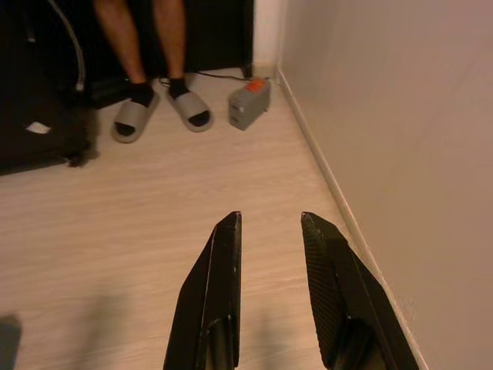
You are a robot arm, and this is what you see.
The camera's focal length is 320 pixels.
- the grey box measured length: 19.7cm.
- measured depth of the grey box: 108.9cm.
